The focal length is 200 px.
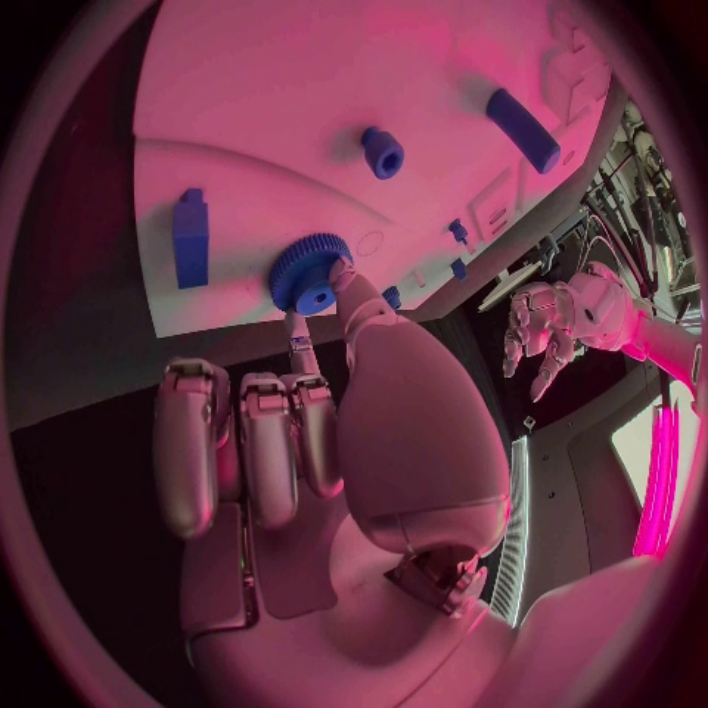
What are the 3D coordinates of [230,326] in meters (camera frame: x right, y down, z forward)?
(-0.092, -0.018, 0.139)

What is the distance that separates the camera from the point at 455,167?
0.094 m

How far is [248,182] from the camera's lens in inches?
2.45

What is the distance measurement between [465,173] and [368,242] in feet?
0.277

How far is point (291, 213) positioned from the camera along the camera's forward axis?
0.284 feet

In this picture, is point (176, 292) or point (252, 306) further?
point (252, 306)

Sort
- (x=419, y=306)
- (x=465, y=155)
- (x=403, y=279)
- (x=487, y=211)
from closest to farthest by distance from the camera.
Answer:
(x=465, y=155) → (x=487, y=211) → (x=403, y=279) → (x=419, y=306)

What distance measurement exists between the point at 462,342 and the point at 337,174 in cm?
192.4

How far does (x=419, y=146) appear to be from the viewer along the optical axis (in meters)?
0.075

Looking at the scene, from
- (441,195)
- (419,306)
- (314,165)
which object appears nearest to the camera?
(314,165)

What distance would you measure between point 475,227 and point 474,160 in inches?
4.40

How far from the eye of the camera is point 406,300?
0.295 meters

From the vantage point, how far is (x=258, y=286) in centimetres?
11.9

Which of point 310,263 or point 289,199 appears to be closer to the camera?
point 289,199

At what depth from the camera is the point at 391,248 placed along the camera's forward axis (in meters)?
0.156

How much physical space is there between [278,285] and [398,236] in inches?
3.93

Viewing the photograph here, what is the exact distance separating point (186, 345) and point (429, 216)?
21.0 centimetres

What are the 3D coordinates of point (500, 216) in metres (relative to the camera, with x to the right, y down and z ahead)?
(0.177, -0.129, 0.168)

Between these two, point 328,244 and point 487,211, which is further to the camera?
point 487,211

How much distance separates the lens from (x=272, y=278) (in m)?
0.113

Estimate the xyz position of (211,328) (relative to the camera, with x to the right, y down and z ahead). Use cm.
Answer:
(-10.1, -1.6, 12.6)

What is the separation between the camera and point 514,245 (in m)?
0.319

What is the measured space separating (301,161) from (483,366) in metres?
2.447
